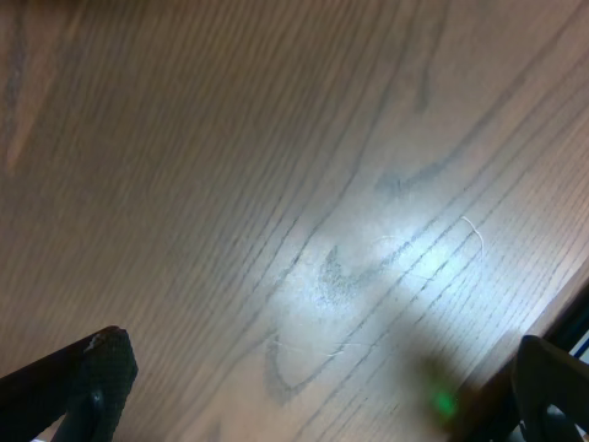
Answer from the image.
Can you tell me which is farther away, the spot at pixel column 547, row 195 or the spot at pixel column 303, row 23?
Answer: the spot at pixel column 547, row 195
Can you tell me which is farther away, the spot at pixel column 146, row 57 or the spot at pixel column 578, row 324?
Answer: the spot at pixel column 578, row 324
Can you tell me which is farther away, the spot at pixel column 194, row 407 or the spot at pixel column 458, row 33?
Answer: the spot at pixel column 194, row 407
The spot at pixel column 129, row 313 is how far from the camera?
Answer: 25.1 cm
How far from the spot at pixel column 547, row 195 is the spot at pixel column 146, row 57?
Answer: 26.4 cm
